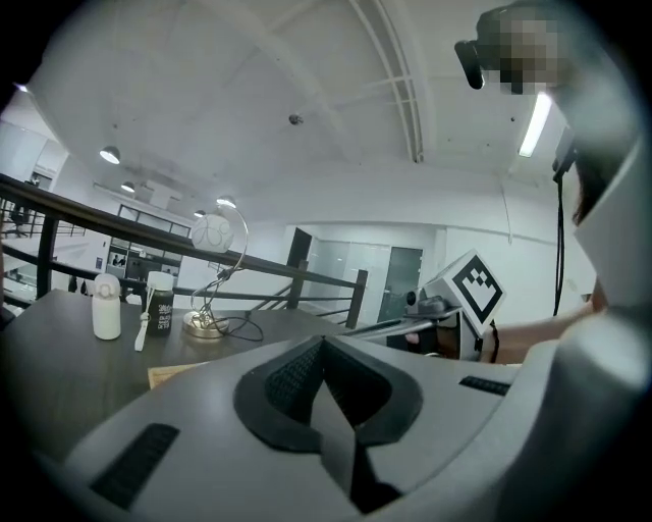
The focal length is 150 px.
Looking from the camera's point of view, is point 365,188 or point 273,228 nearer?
point 365,188

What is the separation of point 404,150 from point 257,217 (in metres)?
4.010

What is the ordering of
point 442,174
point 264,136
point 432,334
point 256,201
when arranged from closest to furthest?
point 432,334 → point 442,174 → point 264,136 → point 256,201

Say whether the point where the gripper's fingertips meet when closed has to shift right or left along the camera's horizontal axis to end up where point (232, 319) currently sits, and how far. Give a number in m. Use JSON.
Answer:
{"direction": "left", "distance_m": 0.360}

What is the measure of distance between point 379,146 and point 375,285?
330.7 cm

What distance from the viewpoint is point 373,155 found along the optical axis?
2.665m

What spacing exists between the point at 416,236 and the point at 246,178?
16.133ft

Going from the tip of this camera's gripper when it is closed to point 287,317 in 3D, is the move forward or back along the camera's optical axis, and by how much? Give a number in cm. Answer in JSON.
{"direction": "forward", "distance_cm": 66.3}

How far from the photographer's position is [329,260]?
494.9cm

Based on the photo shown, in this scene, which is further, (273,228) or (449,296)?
(273,228)

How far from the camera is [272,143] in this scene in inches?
106.10

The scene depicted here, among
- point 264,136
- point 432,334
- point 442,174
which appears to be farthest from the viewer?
point 264,136

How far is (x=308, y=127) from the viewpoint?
2.319 metres

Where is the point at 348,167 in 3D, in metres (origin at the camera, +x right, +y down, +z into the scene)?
(0.546, -2.019, 2.998)

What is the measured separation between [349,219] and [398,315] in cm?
268.7

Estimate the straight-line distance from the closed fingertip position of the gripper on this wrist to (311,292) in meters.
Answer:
4.754

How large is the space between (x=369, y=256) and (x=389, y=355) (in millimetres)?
4465

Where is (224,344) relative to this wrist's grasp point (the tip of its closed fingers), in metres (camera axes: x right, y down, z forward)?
(-0.285, 0.179, 0.247)

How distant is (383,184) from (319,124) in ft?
5.246

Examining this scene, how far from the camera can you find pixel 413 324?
0.405 ft

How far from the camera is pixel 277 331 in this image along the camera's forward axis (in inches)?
21.92

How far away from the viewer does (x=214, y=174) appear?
3.491 m

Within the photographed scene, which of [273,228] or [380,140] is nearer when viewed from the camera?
[380,140]

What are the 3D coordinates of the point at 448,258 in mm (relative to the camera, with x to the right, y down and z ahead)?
(1791, -40, 1850)

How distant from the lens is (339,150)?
2.756 meters

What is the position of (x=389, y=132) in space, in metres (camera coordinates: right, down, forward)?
(1.121, -2.197, 2.041)

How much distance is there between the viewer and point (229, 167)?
3.313m
